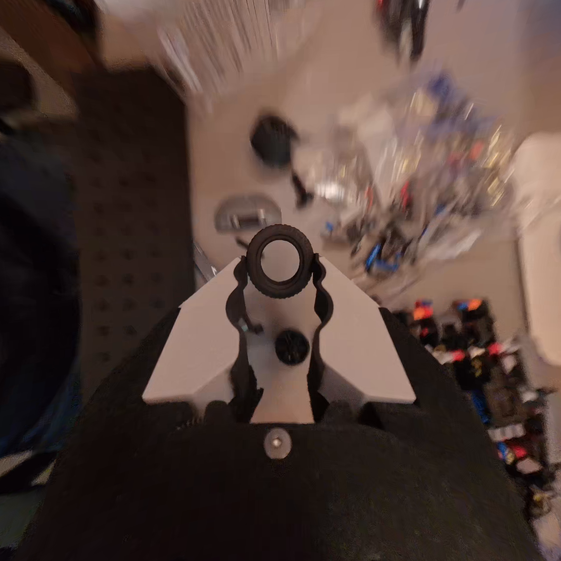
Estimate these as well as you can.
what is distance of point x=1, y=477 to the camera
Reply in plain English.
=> It's about 13.9 inches away.
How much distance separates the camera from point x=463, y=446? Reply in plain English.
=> About 2.1 inches from the camera.
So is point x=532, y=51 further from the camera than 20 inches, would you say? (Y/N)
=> N
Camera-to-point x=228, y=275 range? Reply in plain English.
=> About 4.4 inches from the camera.
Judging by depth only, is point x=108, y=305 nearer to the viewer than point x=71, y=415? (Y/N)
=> Y
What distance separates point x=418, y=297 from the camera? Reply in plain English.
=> 9.3 inches or so.
